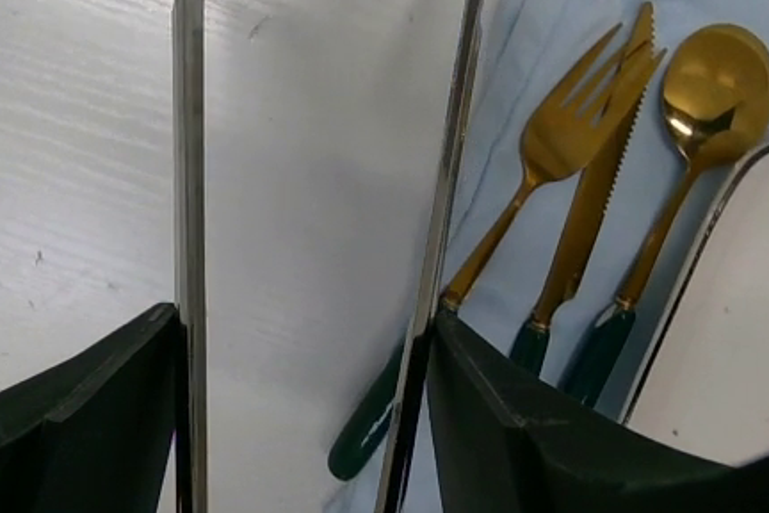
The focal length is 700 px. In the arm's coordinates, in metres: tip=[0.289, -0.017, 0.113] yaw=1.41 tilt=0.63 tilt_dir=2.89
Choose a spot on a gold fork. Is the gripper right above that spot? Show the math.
Gold fork: at (575, 118)
Where the gripper would land: (295, 220)
Gap right in the image ≈ 0.092 m
Gap up in the image ≈ 0.036 m
Image right, in the arm's axes = (cos(yaw), sin(yaw)) = (cos(1.41), sin(1.41)) = (0.160, 0.987)
Image up, in the arm's axes = (-sin(yaw), cos(yaw)) = (-0.987, 0.160)
Move = gap right × image right + gap up × image up = 0.092 × (0.160, 0.987) + 0.036 × (-0.987, 0.160) = (-0.021, 0.097) m
Target = tip + move = (0.289, -0.017) + (-0.021, 0.097) = (0.268, 0.080) m
Length of the move = √((-0.021)² + 0.097²) = 0.099 m
Lined up (within 0.02 m)? 0.099 ≥ 0.02, so no
